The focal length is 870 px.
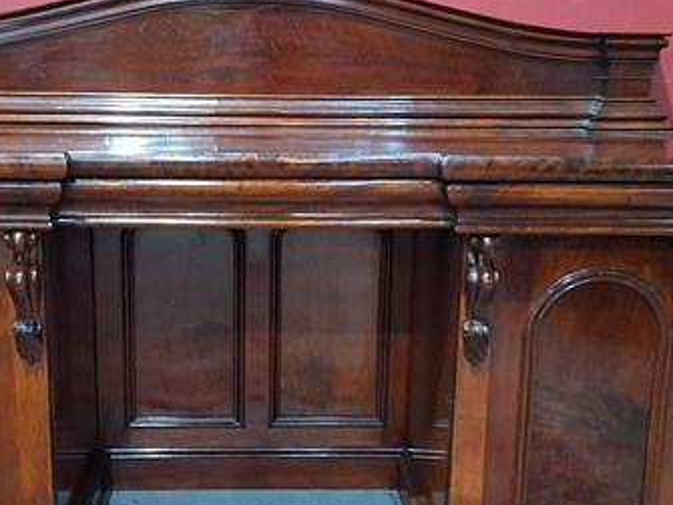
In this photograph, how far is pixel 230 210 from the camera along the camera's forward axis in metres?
1.63

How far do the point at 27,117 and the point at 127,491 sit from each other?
3.39 ft

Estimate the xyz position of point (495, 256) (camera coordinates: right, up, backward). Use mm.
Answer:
(302, -8, -1712)

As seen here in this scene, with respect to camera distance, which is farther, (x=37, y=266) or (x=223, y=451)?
(x=223, y=451)

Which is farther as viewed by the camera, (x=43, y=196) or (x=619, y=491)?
(x=619, y=491)

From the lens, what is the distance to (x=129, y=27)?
6.67 ft

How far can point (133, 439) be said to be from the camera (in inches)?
91.0

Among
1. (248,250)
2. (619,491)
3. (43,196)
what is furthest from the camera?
(248,250)

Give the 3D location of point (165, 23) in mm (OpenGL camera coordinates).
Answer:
(-406, 544, -2043)

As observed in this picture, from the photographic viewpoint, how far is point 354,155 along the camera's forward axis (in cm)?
164

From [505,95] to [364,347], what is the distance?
0.73 m

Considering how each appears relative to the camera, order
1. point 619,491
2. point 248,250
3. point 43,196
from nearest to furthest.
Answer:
point 43,196 → point 619,491 → point 248,250

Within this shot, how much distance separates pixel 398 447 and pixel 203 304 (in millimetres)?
664

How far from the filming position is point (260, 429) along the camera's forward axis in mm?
2348

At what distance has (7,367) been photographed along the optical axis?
1.68 metres

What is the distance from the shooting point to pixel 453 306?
1.83m

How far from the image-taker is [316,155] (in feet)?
5.33

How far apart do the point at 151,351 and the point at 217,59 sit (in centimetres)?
78

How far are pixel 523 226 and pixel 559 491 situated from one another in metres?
0.58

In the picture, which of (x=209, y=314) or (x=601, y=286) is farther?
(x=209, y=314)

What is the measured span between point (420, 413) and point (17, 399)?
3.37ft

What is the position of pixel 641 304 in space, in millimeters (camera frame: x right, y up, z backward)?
(599, -104, -1791)

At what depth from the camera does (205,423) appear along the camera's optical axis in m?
2.32
